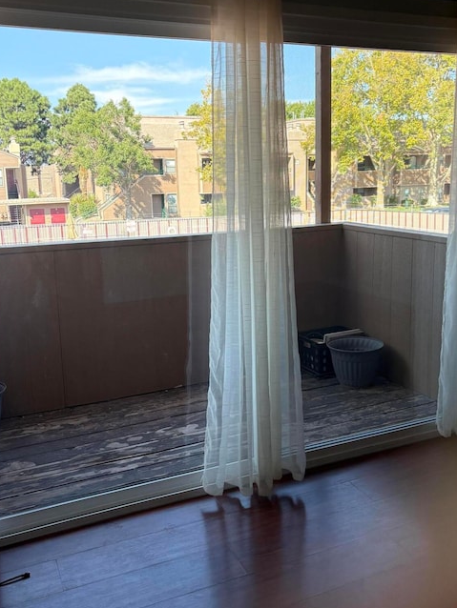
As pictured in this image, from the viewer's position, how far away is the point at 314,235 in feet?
9.20

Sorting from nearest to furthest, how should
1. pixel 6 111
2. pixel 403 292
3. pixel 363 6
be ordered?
pixel 6 111
pixel 363 6
pixel 403 292

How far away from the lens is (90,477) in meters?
2.67

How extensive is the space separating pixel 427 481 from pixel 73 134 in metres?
2.29

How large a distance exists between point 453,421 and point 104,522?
1.92 metres

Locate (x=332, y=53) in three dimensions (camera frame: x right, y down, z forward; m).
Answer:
(0.51, -1.22, 2.66)

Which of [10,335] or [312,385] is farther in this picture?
[312,385]

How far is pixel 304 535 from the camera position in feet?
7.78

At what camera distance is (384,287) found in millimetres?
3086

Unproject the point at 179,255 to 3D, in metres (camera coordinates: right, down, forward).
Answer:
(-0.22, -0.22, 2.57)

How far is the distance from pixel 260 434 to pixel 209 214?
1017 mm

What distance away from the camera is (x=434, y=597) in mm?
2007

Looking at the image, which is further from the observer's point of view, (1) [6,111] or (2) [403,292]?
(2) [403,292]

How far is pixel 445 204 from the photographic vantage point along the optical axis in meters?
3.01

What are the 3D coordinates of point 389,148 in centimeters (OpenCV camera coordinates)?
(86, -84, 294)

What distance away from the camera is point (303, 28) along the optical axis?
252 cm

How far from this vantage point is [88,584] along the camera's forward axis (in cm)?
214

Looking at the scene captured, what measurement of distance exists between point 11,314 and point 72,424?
0.63 metres

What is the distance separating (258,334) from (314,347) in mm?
579

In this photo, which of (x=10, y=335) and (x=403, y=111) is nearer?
(x=10, y=335)

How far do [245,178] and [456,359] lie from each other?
61.5 inches

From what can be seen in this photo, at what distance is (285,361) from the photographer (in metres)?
2.58

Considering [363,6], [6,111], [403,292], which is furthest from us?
[403,292]
